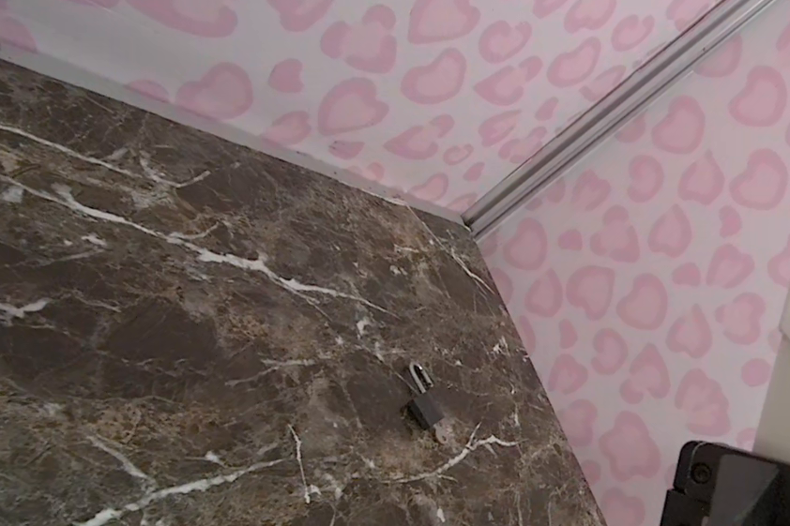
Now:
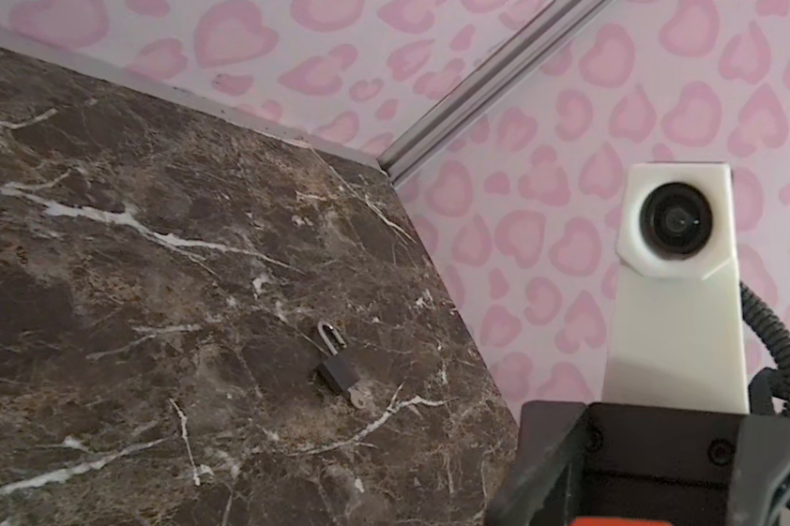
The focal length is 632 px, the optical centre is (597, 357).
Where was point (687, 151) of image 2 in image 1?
[752, 214]
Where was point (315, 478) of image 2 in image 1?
[404, 505]
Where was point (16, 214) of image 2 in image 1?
[177, 259]
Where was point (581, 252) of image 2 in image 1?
[648, 307]
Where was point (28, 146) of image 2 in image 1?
[188, 202]
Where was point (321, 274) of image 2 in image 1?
[413, 319]
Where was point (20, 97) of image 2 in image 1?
[183, 161]
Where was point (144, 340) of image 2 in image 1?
[269, 371]
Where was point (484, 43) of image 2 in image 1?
[565, 113]
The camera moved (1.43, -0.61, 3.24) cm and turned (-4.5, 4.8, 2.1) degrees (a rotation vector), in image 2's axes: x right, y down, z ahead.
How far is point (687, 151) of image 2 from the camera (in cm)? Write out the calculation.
Match in image 1: (752, 214)
Lens distortion: small, but non-square pixels can throw off triangulation
Depth ≈ 77.0 cm
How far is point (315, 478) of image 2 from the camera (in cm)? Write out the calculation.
Match in image 1: (404, 505)
Lens distortion: small, but non-square pixels can throw off triangulation
Depth ≈ 46.3 cm
